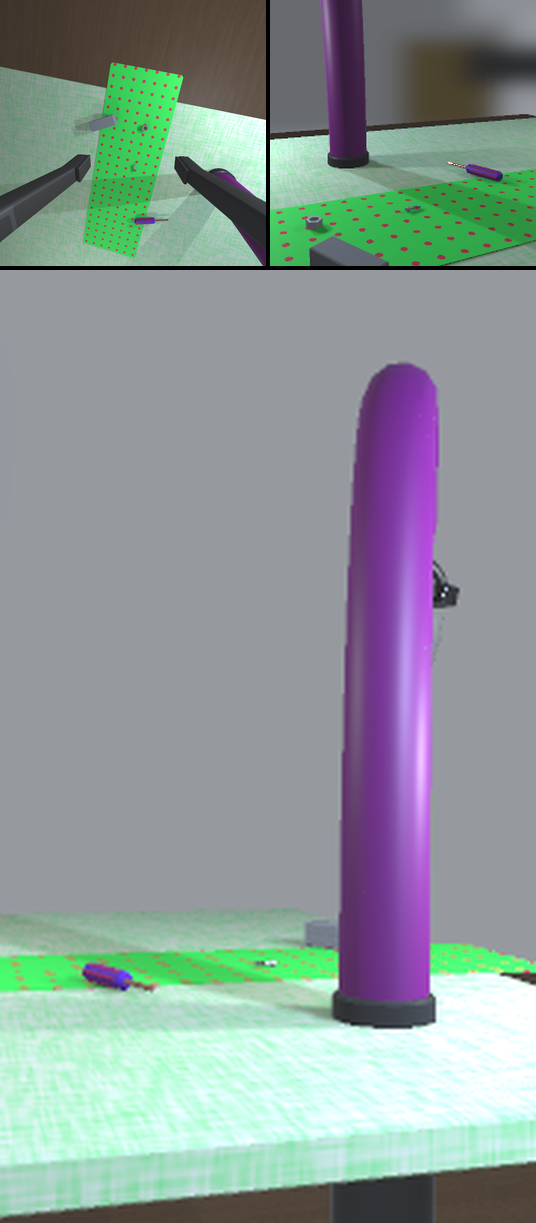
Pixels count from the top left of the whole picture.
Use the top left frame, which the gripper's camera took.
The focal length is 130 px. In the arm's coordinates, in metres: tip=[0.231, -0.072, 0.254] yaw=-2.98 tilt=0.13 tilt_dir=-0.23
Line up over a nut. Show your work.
Nut: pixel (145, 130)
Going straight down, the gripper lands at: (144, 122)
Gap right in the image: about 0.005 m
Gap up in the image: about -0.022 m
Image right, in the arm's axes = (cos(yaw), sin(yaw)) = (cos(-2.98), sin(-2.98)) = (-0.987, -0.161)
Image up, in the arm's axes = (-sin(yaw), cos(yaw)) = (0.161, -0.987)
Move = gap right * image right + gap up * image up = 0.005 * (-0.987, -0.161) + (-0.022) * (0.161, -0.987) = (-0.008, 0.021) m
New position = tip + move = (0.231, -0.072) + (-0.008, 0.021) = (0.223, -0.051) m
Length of the move = sqrt((-0.008)^2 + 0.021^2) = 0.022 m
Lined up before moving (within 0.02 m)? 0.022 >= 0.02, so no
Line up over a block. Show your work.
Block: pixel (103, 123)
Going straight down, the gripper lands at: (144, 122)
Gap right in the image: about -0.124 m
Gap up in the image: about -0.002 m
Image right, in the arm's axes = (cos(yaw), sin(yaw)) = (cos(-2.98), sin(-2.98)) = (-0.987, -0.161)
Image up, in the arm's axes = (-sin(yaw), cos(yaw)) = (0.161, -0.987)
Move = gap right * image right + gap up * image up = -0.124 * (-0.987, -0.161) + (-0.002) * (0.161, -0.987) = (0.122, 0.022) m
New position = tip + move = (0.231, -0.072) + (0.122, 0.022) = (0.353, -0.050) m
Length of the move = sqrt(0.122^2 + 0.022^2) = 0.124 m
Lined up before moving (within 0.02 m)? 0.124 >= 0.02, so no
